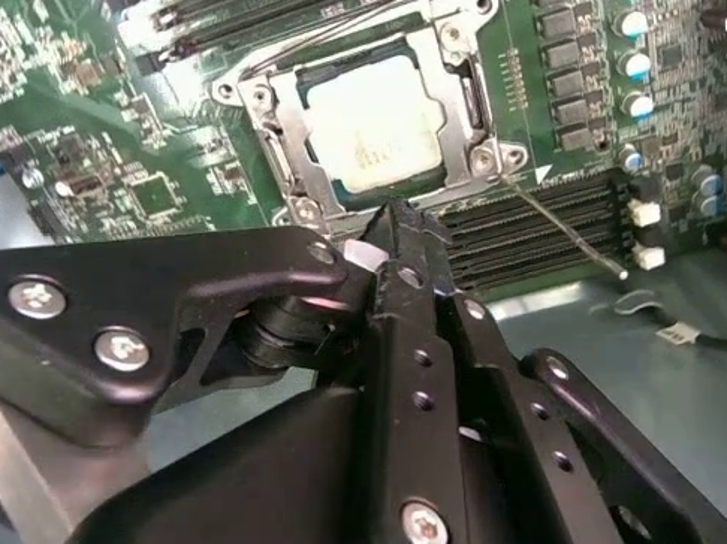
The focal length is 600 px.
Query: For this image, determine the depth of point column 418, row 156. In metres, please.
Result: 0.22 metres
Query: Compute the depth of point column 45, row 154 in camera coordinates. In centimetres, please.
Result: 23 centimetres
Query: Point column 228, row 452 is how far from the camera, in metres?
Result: 0.07 metres
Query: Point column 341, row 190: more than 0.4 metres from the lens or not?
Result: Nope
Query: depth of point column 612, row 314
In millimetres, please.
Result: 236 millimetres
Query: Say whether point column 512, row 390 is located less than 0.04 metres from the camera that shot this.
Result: Nope
